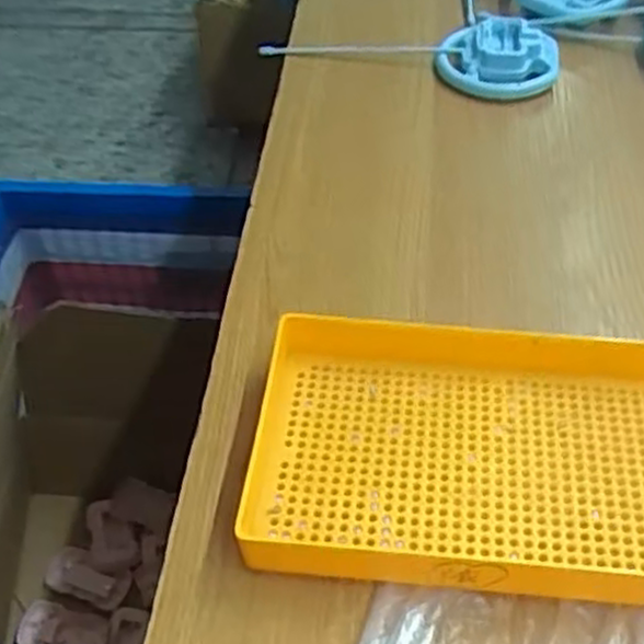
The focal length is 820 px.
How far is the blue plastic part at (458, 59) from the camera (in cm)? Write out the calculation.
Edge pixels: (259, 55), (559, 55)
True span ≈ 24.9 cm
Apparent span = 559 - 259 = 300 px
Depth = focal length × true span / apparent span = 820 × 24.9 / 300 = 68.1 cm
